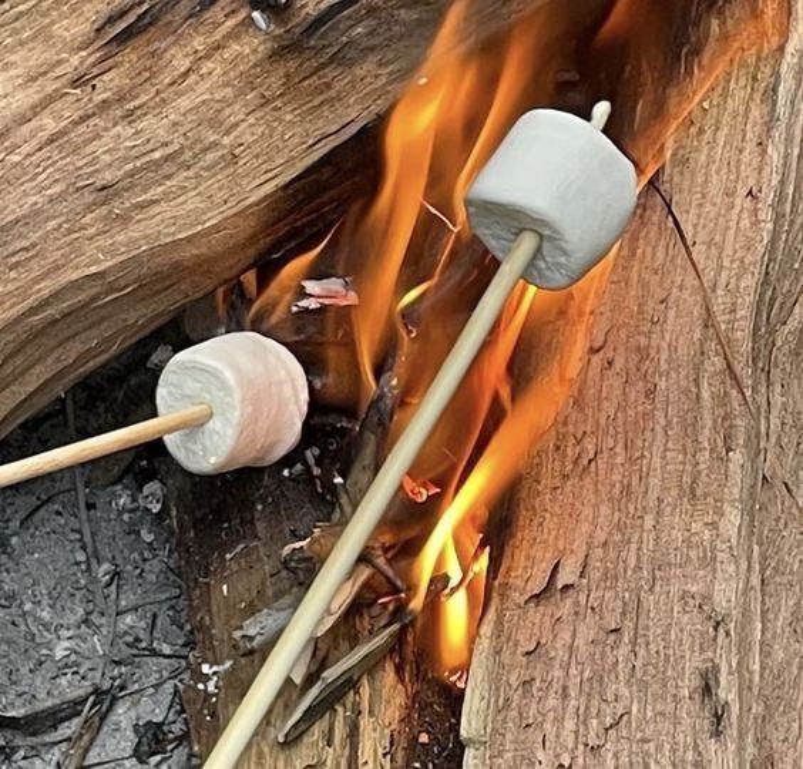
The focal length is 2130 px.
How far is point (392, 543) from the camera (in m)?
0.504
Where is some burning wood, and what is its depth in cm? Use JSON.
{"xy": [326, 295], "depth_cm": 52.0}
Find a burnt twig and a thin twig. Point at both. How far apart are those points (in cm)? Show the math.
Burnt twig: at (339, 681), depth ≈ 49.5 cm
Thin twig: at (721, 336), depth ≈ 48.5 cm
Offset in the image plane ≈ 11.8 cm
Depth offset = 49.5 - 48.5 = 1.0 cm
Straight-line distance = √(offset in the image plane² + depth offset²) = √(11.8² + 1.0²) = 11.8 cm
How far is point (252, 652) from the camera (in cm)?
51.4
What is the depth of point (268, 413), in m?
0.493
